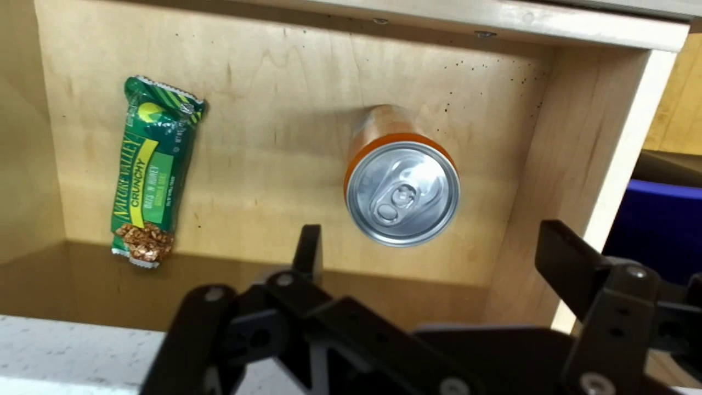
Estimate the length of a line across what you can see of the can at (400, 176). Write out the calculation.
True span ≈ 5.4 cm
Edges: (355, 222), (435, 142)
Apparent span = √((435 − 355)² + (222 − 142)²) = 113 px
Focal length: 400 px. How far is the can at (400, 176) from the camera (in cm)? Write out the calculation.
Distance = focal length × true span ÷ apparent span = 400 × 5.4 ÷ 113 = 19.1 cm
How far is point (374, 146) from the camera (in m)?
0.186
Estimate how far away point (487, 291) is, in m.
0.330
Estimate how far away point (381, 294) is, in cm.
32.6
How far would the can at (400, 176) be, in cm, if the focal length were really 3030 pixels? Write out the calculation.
Distance = focal length × true span ÷ apparent span = 3030 × 5.4 ÷ 113 = 144.8 cm
